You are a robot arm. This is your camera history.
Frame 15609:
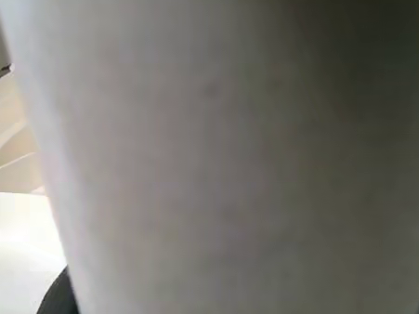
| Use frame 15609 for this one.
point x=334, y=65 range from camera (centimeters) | 4.2 |
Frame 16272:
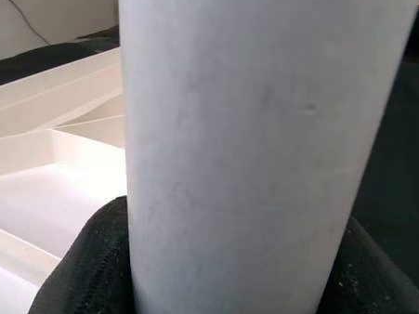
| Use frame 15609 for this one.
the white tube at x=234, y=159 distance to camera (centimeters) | 4.6 |
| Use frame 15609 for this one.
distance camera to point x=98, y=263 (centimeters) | 5.8 |
